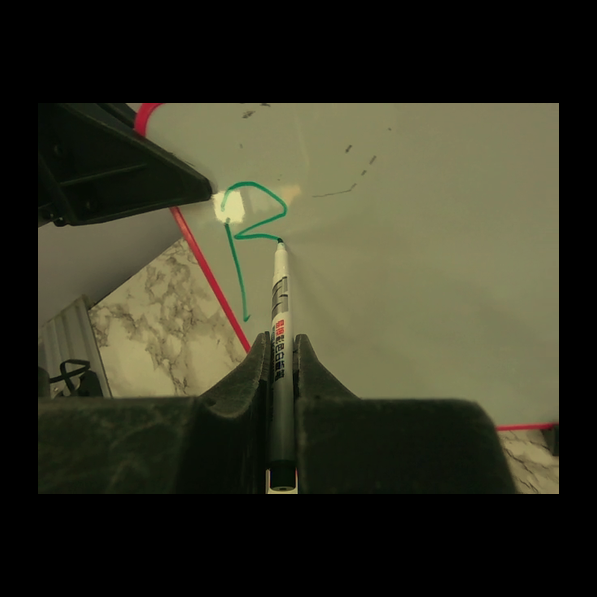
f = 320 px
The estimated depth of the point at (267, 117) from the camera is 16 centimetres.
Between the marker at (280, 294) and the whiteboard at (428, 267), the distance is 10 centimetres.
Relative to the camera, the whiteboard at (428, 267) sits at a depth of 19 centimetres.
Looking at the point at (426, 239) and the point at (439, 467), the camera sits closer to the point at (439, 467).
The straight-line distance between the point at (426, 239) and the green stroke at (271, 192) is 9 centimetres.
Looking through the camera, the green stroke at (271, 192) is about 18 centimetres away.
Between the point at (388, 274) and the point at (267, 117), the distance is 11 centimetres.
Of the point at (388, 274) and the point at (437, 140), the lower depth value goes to the point at (437, 140).
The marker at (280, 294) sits 16 centimetres from the camera.
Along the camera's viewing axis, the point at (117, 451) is 3 centimetres out.
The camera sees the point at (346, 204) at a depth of 18 centimetres.
